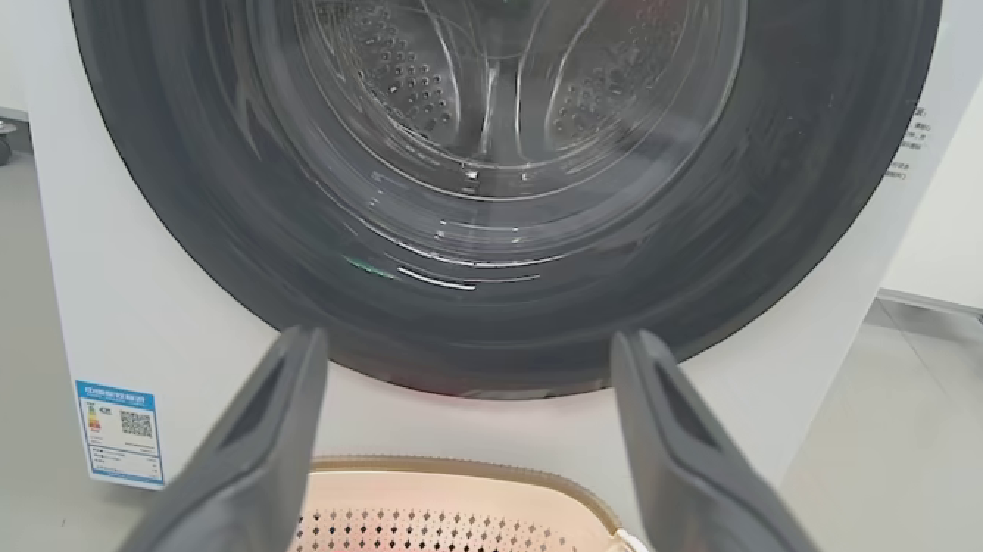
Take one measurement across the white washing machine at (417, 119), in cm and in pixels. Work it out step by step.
Physical size ≈ 56.6 cm
Opposite edges: (31, 119), (955, 119)
Size in pixels = 955 - 31 = 924 px
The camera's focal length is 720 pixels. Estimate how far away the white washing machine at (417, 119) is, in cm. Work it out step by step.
Distance = focal length * physical size / size in pixels = 720 * 56.6 / 924 = 44.1 cm
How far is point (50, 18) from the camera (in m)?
0.429
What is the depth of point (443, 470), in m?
0.517
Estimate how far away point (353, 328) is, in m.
0.478
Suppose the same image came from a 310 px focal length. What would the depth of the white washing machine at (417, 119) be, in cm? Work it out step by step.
Distance = focal length * physical size / size in pixels = 310 * 56.6 / 924 = 19.0 cm
